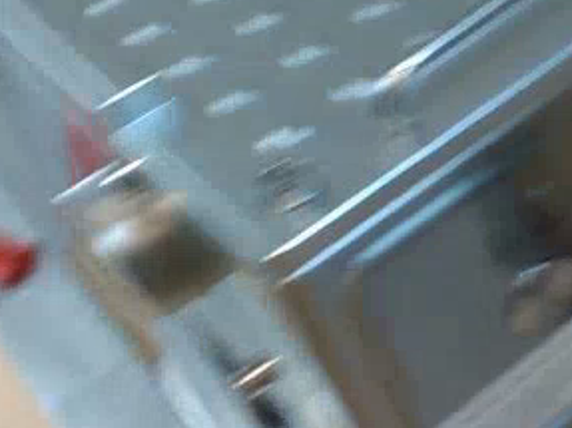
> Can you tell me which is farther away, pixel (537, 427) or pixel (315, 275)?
pixel (537, 427)
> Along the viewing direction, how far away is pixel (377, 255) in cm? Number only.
21.1
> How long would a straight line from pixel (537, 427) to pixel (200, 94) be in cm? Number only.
10.3
